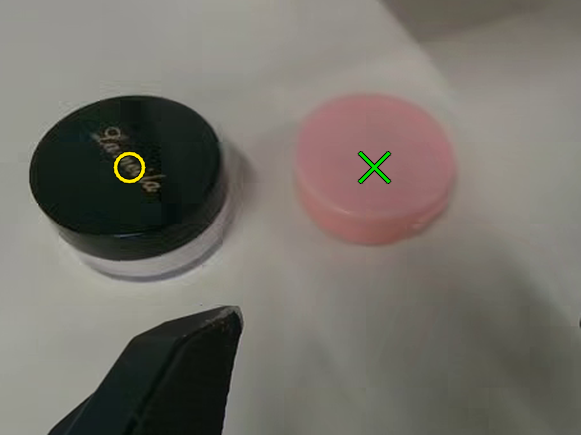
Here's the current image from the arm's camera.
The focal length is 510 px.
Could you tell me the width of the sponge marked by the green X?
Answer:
5.4 centimeters
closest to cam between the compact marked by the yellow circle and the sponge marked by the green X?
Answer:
The compact
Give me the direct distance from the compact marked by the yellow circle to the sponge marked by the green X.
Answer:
7.6 centimeters
